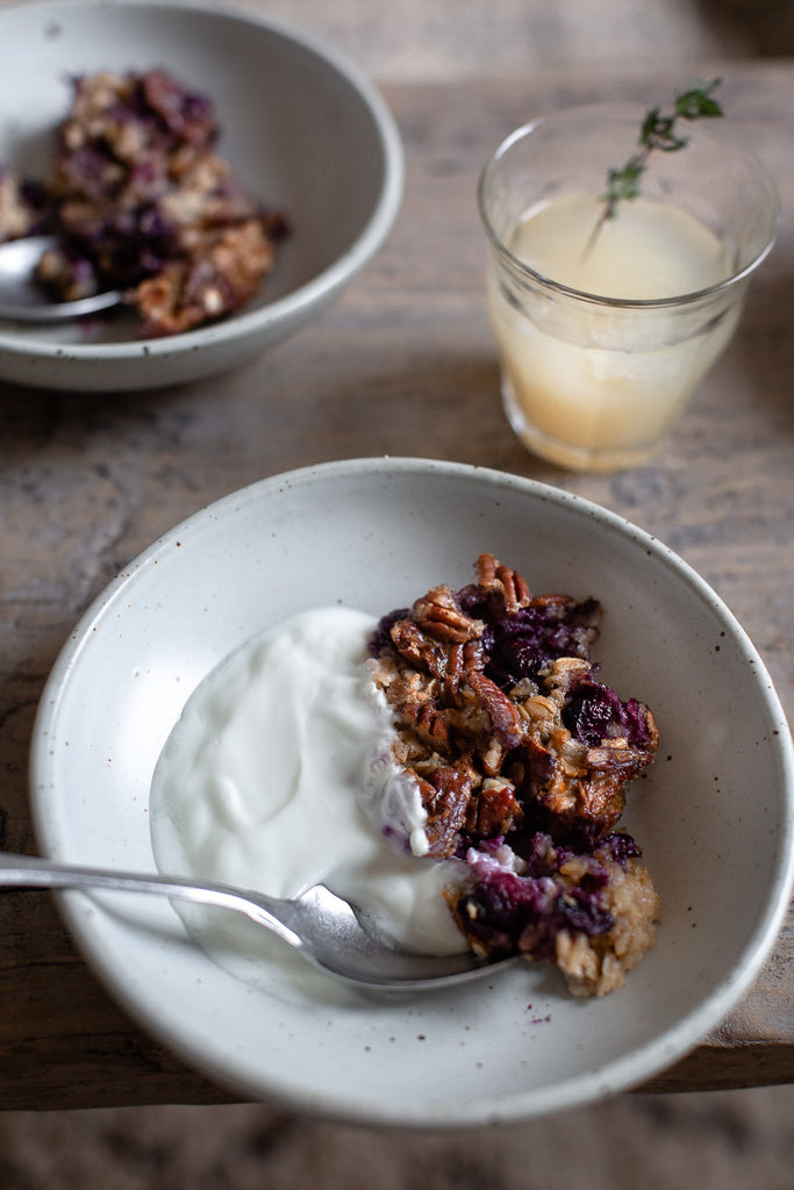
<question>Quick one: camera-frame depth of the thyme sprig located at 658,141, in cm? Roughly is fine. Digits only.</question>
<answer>45</answer>
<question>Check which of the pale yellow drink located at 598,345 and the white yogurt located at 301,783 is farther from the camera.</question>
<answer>pale yellow drink</answer>
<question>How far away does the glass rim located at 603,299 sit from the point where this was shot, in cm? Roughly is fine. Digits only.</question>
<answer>40</answer>
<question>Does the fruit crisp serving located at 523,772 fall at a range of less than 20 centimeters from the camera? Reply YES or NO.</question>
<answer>NO</answer>
